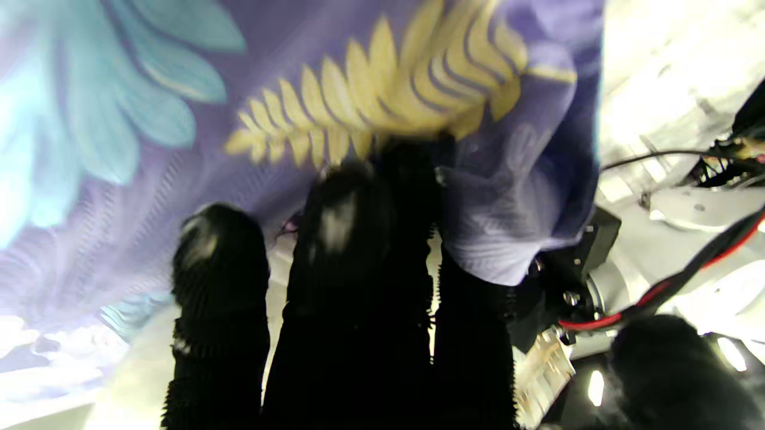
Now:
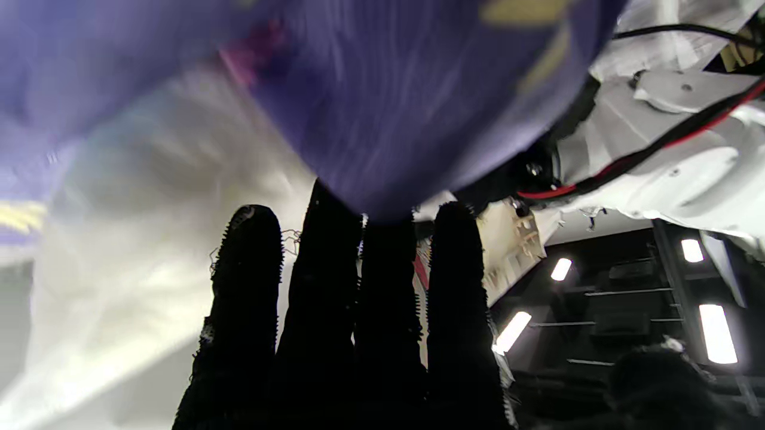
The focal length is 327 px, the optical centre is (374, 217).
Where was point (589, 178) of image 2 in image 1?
[632, 306]
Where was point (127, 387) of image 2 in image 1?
out of view
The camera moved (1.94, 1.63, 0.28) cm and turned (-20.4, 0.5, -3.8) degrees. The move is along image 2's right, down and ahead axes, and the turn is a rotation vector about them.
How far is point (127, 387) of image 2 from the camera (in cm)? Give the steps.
Same point in image 1: out of view, so can't triangulate
Depth by eye ≈ 53.2 cm
